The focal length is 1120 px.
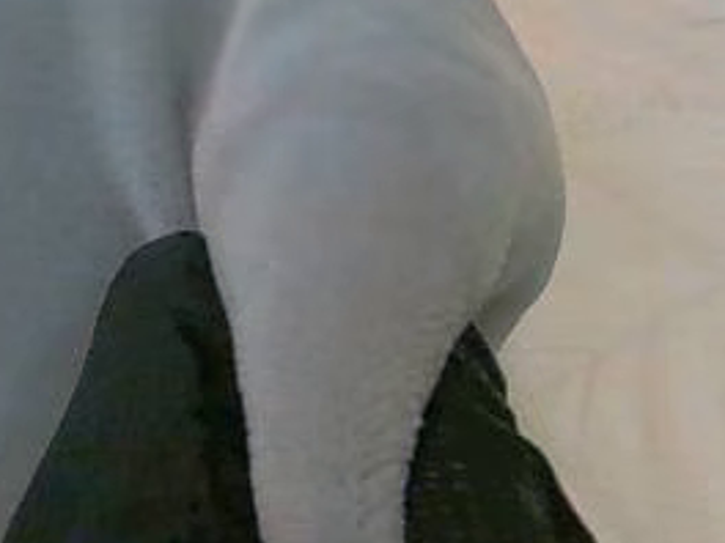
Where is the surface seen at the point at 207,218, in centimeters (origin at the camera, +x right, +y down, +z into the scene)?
(-1.2, -0.4, 8.6)

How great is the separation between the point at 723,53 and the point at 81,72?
1.230 feet

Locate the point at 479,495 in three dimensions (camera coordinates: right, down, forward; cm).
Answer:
(0.6, 1.3, 6.6)

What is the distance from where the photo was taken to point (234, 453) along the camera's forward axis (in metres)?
0.065

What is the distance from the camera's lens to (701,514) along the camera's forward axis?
29.4 centimetres

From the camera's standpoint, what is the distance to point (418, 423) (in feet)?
0.227

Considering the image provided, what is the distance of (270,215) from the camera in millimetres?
78

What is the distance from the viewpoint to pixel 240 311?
73 millimetres

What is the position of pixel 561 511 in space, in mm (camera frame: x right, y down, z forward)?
(11, 14, 69)

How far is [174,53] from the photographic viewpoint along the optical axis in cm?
10.8

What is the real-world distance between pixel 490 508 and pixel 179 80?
58mm

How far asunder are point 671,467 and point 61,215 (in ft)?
0.781

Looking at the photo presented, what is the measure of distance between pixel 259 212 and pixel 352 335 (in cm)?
1.4

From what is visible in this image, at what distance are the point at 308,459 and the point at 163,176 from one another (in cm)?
4.4

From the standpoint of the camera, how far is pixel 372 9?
105 millimetres

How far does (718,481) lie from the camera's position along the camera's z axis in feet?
0.986

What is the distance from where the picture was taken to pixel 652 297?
1.144 ft
